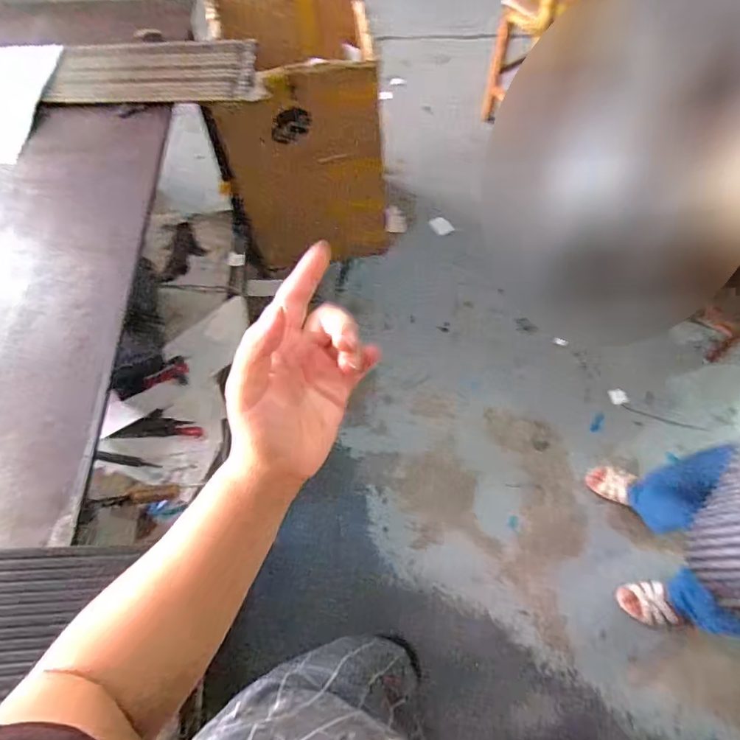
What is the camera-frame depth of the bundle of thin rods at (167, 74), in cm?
89.9
